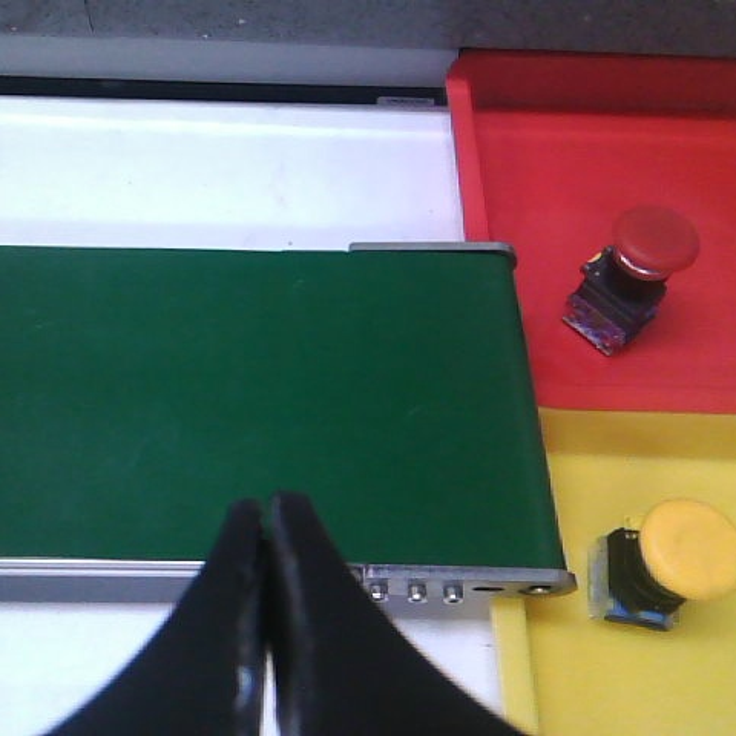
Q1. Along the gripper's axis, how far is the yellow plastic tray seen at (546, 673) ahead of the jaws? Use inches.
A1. 6.3 inches

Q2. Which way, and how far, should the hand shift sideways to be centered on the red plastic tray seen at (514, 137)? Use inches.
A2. right by 6.1 inches

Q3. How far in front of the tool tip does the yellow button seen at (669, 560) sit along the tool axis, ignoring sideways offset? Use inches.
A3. 5.3 inches

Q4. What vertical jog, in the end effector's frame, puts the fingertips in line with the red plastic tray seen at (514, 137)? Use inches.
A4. up by 1.1 inches

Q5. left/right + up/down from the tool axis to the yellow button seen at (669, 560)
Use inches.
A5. right by 5.6 inches, then down by 3.8 inches

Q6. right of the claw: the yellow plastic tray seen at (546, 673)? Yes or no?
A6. yes

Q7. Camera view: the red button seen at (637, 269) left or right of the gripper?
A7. right

